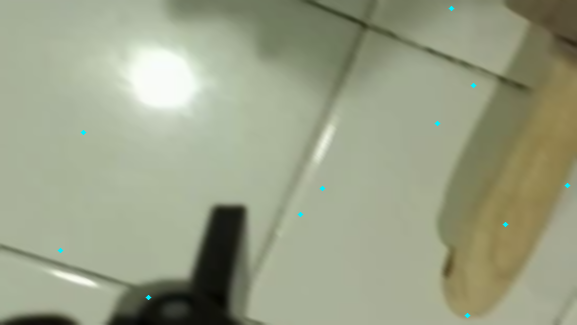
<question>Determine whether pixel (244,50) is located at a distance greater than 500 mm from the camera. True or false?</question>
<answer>False</answer>
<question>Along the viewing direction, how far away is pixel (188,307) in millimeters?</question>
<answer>The depth is 117 mm.</answer>
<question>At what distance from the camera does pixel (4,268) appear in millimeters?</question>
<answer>Close to 255 mm.</answer>
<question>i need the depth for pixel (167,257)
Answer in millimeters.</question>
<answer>Estimated at 257 mm.</answer>
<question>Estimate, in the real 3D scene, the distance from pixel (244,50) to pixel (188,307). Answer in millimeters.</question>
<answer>Roughly 128 mm.</answer>
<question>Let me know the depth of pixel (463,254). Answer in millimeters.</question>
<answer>I'd say 227 mm.</answer>
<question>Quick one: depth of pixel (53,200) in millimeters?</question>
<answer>It's roughly 247 mm from the lens.</answer>
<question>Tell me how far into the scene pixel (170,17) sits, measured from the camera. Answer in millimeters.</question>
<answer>It's roughly 227 mm from the lens.</answer>
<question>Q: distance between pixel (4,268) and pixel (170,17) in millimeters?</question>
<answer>Around 101 mm.</answer>
